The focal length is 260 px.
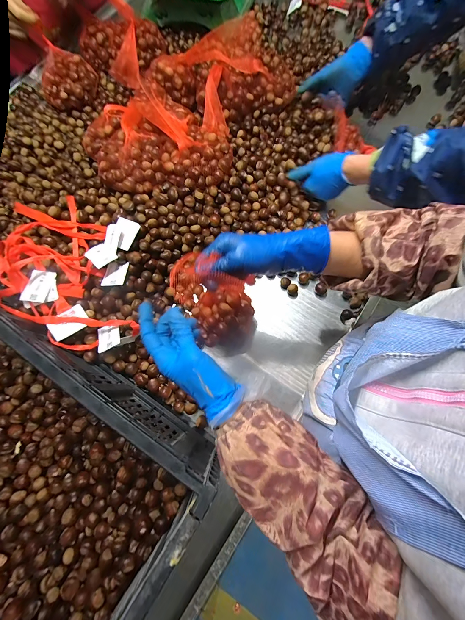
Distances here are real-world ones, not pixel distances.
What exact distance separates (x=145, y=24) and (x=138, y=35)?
0.111ft

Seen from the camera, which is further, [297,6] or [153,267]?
[297,6]

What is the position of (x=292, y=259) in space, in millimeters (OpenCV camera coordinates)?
(73, -61, 313)

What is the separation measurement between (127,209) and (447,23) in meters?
0.697

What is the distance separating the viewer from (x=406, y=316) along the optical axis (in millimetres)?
286

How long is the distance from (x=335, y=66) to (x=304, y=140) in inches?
5.63

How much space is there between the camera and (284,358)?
2.465 ft

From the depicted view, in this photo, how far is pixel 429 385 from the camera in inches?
8.55

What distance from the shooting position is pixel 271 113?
0.635 metres

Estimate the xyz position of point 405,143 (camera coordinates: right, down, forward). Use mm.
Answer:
(267, -258, 400)

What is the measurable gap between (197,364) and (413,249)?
278 mm

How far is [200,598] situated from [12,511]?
325mm

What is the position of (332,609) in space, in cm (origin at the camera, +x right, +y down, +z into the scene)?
(8.8, 26.4, 22.8)

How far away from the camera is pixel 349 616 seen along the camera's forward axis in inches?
8.29

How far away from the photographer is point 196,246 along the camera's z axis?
553mm

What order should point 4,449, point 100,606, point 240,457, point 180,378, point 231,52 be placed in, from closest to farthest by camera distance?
1. point 240,457
2. point 180,378
3. point 100,606
4. point 4,449
5. point 231,52

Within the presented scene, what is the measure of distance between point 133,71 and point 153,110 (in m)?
0.240

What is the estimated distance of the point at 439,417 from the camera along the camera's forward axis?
186 millimetres

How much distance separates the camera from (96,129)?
56.7 centimetres

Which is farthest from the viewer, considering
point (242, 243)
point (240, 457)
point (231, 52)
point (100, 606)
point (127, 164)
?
point (231, 52)

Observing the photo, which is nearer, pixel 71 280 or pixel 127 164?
pixel 71 280

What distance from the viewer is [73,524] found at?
415 mm

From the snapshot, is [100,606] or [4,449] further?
[4,449]
